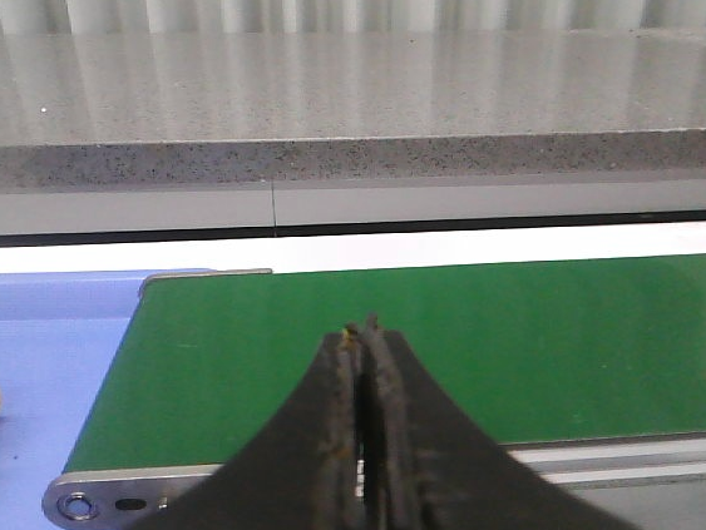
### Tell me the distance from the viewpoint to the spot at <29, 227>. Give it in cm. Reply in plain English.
The spot at <29, 227> lies at roughly 54.2 centimeters from the camera.

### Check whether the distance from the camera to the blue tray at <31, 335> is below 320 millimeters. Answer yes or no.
No.

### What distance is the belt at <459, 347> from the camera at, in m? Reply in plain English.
Seen from the camera, the belt at <459, 347> lies at a depth of 0.318 meters.

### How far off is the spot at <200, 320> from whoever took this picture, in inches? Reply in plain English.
From the viewpoint of this photo, the spot at <200, 320> is 13.2 inches away.

